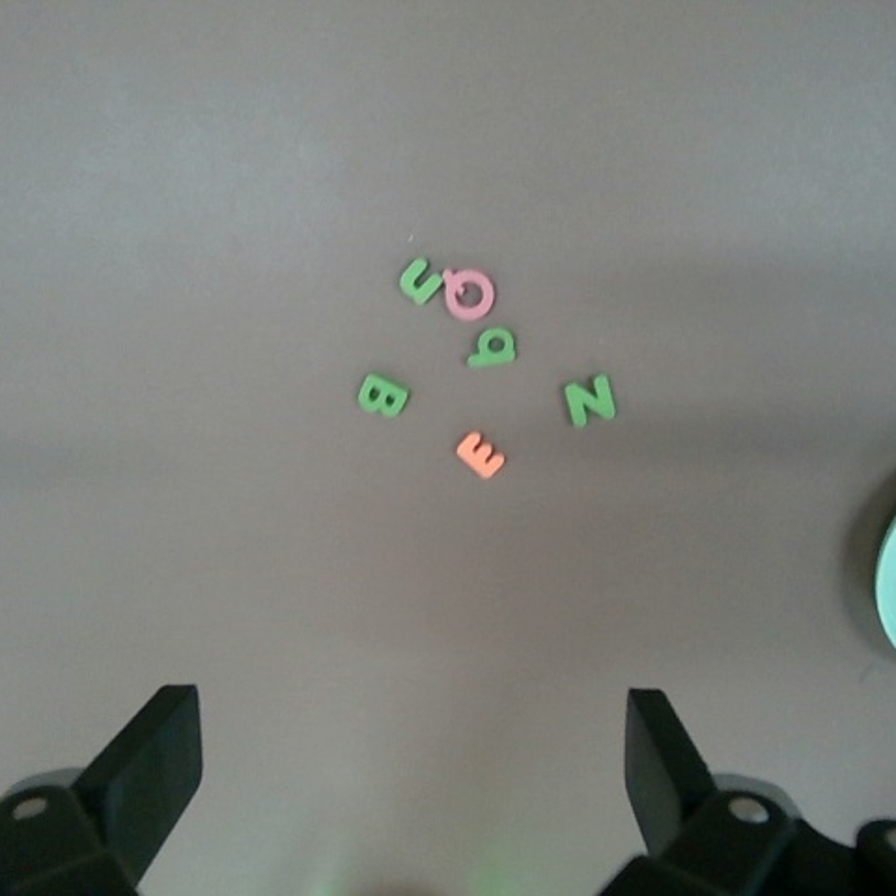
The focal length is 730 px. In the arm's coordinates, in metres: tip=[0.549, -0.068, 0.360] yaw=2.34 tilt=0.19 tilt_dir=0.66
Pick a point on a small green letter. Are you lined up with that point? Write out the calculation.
Small green letter: pixel (577, 396)
Spot straight below the gripper: (453, 405)
Error right in the image ≈ 0.088 m
Error up in the image ≈ 0.006 m
Image right, in the arm's axes = (cos(yaw), sin(yaw)) = (cos(2.34), sin(2.34)) = (-0.696, 0.718)
Image up, in the arm's axes = (-sin(yaw), cos(yaw)) = (-0.718, -0.696)
Move = error right × image right + error up × image up = 0.088 × (-0.696, 0.718) + 0.006 × (-0.718, -0.696) = (-0.066, 0.059) m
Goal = tip + move = (0.549, -0.068) + (-0.066, 0.059) = (0.483, -0.009) m
Distance to move = √((-0.066)² + 0.059²) = 0.089 m
Lined up (within 0.02 m)? 0.089 ≥ 0.02, so no
